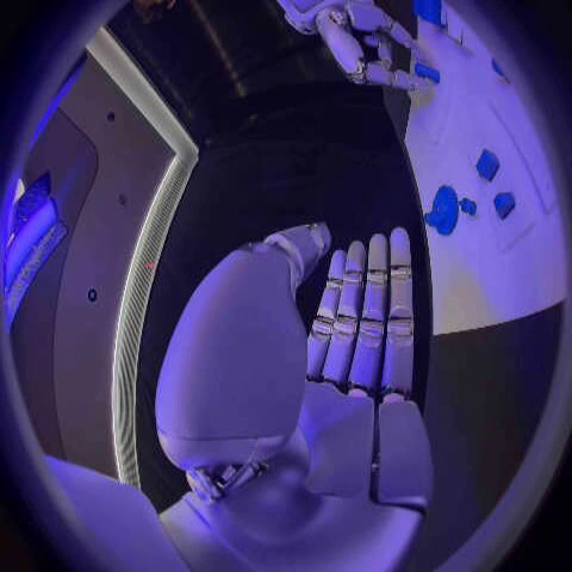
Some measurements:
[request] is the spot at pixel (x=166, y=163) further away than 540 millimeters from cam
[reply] yes
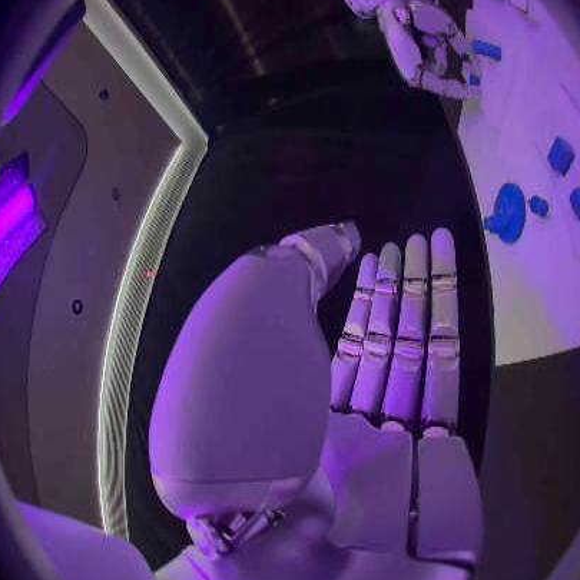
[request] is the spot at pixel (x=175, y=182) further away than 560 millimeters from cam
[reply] yes
